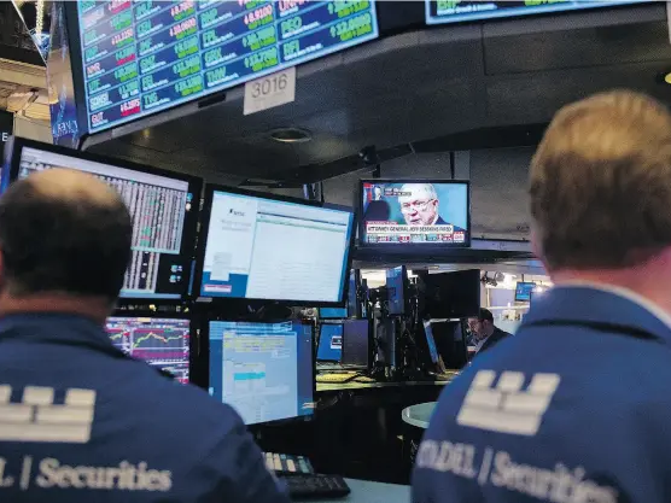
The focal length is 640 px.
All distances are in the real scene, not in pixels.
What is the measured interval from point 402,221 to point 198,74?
293cm

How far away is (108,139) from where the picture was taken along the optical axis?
2.87 metres

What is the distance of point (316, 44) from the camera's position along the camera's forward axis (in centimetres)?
209

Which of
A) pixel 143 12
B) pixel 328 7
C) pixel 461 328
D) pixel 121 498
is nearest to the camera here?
pixel 121 498

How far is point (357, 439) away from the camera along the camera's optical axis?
3.29 m

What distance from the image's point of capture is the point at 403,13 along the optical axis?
1.93 m

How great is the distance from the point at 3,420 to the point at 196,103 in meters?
1.80

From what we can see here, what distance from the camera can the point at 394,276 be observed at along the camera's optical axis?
4.01m

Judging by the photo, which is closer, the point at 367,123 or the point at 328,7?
the point at 328,7

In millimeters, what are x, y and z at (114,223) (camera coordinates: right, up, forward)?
(-371, 46, 1082)

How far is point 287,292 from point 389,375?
1826 mm

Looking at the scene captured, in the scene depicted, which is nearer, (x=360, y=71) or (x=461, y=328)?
(x=360, y=71)

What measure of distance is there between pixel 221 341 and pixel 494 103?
149cm

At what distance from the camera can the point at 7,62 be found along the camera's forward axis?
732 centimetres

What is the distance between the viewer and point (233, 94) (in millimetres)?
2370

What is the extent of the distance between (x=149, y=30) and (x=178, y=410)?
2.02 m

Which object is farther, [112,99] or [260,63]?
[112,99]

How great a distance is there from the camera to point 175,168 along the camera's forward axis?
3450 mm

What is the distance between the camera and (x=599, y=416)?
0.63 meters

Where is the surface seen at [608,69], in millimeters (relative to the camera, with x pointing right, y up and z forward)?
(939, 626, 2204)

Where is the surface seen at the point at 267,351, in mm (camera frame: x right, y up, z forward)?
(-209, -307, 1974)

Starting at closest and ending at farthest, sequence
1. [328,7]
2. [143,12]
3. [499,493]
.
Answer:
1. [499,493]
2. [328,7]
3. [143,12]

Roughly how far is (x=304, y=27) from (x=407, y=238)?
10.6 ft
